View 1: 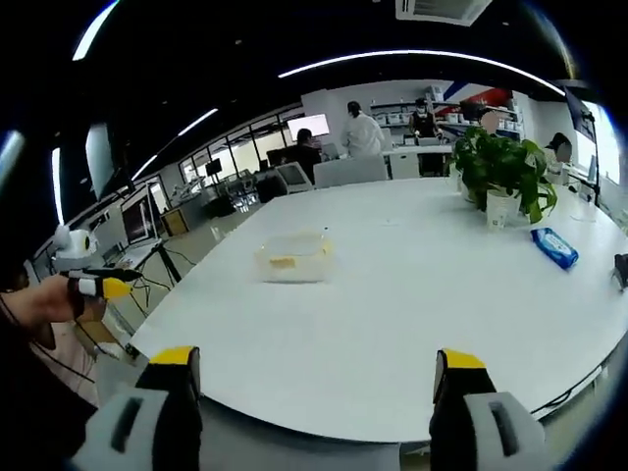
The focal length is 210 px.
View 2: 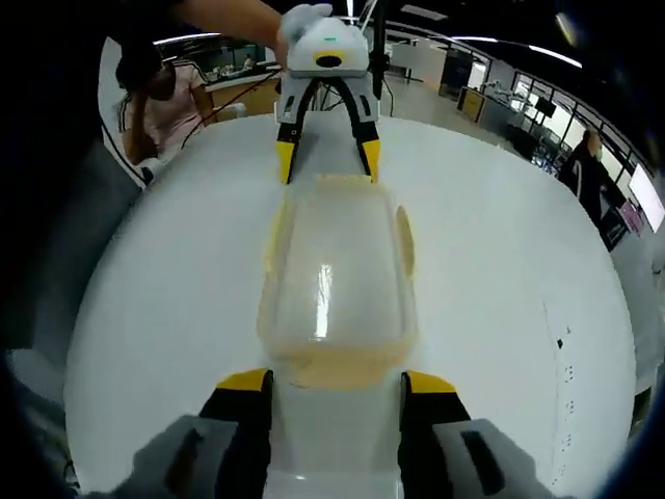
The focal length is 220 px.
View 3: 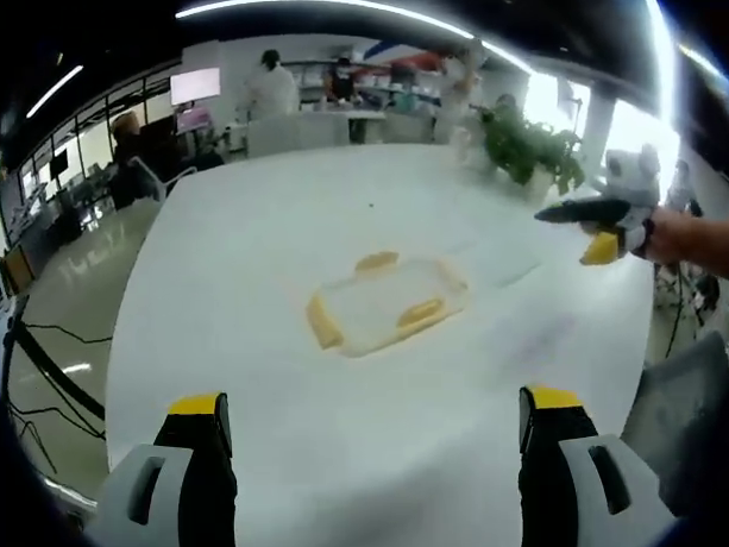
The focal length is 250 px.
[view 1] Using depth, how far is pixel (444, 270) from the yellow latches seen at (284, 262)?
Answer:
35.1 centimeters
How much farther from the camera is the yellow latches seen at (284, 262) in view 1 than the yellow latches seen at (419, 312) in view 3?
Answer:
19.9 centimeters
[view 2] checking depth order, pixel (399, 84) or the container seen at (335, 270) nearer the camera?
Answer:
the container seen at (335, 270)
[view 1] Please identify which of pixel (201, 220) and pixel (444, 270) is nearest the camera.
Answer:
pixel (444, 270)
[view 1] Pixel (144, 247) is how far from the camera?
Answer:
64.9 centimeters
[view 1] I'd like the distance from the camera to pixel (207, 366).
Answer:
30.4 centimeters
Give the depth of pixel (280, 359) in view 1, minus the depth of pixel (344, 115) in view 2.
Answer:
-8.9 centimeters
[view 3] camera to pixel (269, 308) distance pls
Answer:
29.0 centimeters
